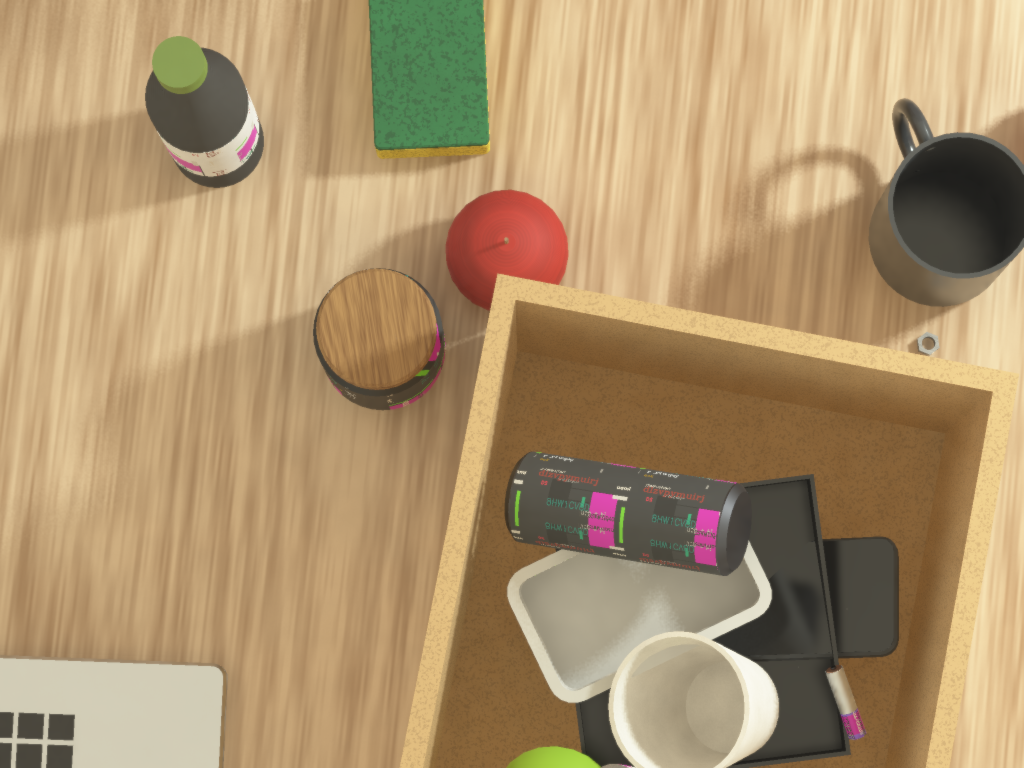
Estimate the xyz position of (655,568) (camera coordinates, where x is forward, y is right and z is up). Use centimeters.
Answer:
(191.5, 8.4, -10.8)

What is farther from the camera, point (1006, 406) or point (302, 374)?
point (302, 374)

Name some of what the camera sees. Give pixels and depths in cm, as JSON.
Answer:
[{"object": "nut", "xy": [932, 338], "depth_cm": 207.4}, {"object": "battery", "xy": [845, 702], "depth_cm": 190.1}]

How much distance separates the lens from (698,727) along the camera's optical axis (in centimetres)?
193.6

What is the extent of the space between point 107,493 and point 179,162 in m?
0.214

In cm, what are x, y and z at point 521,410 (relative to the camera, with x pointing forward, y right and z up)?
(207.2, 0.6, -1.7)

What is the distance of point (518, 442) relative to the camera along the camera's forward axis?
2.070 m

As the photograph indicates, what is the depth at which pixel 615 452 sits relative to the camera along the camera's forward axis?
2.069 meters

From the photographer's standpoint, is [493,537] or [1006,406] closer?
[1006,406]

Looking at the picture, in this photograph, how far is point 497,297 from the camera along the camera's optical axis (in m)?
1.862

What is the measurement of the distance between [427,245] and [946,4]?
0.367 meters

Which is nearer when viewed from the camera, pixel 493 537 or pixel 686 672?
pixel 686 672

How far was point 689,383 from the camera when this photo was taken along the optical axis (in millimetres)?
2071

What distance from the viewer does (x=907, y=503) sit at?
6.769 ft

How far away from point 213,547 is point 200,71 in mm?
343

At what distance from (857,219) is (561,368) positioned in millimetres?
211

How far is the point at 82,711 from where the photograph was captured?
2.042 metres

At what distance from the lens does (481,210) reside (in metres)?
2.028
